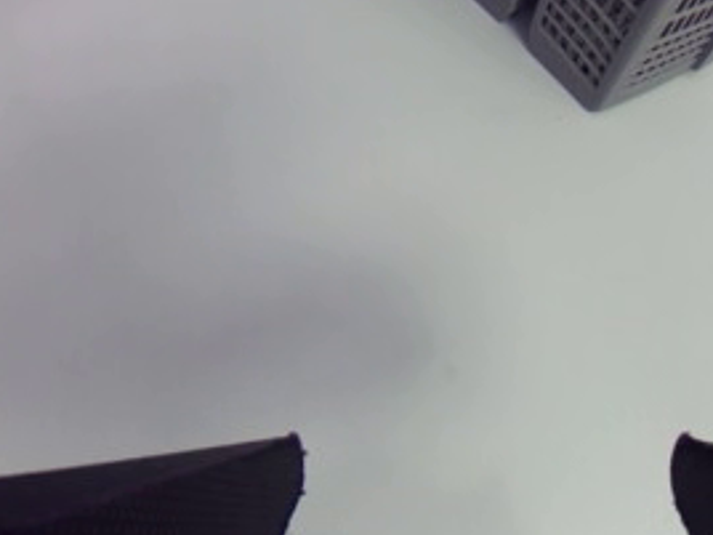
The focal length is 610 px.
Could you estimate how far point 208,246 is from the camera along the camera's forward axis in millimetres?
227

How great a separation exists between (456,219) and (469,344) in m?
0.048

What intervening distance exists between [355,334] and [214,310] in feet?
0.173

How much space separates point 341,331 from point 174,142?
10.8 centimetres

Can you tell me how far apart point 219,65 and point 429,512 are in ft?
0.664

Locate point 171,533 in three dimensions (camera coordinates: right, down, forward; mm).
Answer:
(-24, 32, 68)

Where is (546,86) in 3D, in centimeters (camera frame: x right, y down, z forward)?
(8.0, -8.0, 24.7)

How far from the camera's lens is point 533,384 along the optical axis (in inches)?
7.99

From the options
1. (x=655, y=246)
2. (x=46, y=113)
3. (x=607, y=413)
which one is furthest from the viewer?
(x=46, y=113)

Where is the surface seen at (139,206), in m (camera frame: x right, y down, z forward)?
(-0.089, -0.025, 0.234)

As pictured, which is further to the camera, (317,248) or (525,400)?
(317,248)

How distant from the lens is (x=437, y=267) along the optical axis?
22.0 centimetres

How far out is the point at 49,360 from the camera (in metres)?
0.215

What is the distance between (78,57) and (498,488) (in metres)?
0.268

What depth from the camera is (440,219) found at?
0.226m

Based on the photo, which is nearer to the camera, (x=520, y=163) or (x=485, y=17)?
(x=520, y=163)

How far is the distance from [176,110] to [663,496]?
0.248 metres

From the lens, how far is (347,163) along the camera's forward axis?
23.6 centimetres

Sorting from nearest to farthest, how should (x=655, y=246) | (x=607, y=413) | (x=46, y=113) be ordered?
(x=607, y=413)
(x=655, y=246)
(x=46, y=113)

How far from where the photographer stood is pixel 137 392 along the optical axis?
209mm

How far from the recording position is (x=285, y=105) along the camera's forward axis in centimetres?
24.7

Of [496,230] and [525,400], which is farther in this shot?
[496,230]

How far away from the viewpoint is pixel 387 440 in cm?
19.9
